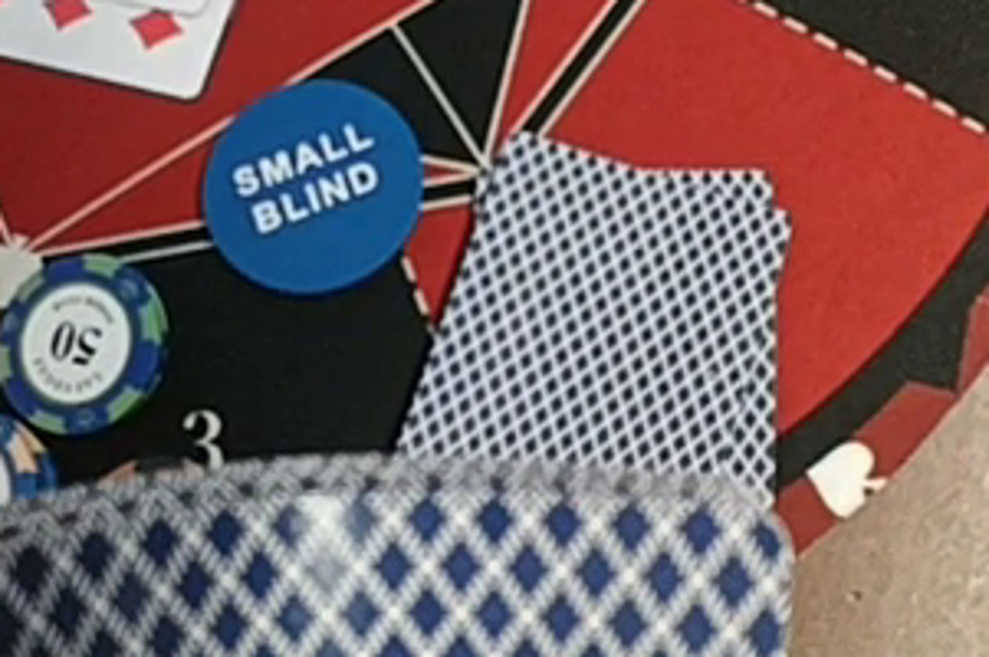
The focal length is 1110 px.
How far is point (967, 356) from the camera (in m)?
0.201
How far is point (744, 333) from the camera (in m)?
0.209
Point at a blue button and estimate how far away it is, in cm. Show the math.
Pixel: (313, 172)
Edges: (205, 188), (418, 188)
Apparent size = 418 - 205 = 213 px
Actual size: about 4.7 cm
Distance from the camera = focal length * actual size / apparent size = 1110 * 4.7 / 213 = 24.5 cm
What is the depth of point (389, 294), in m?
0.230
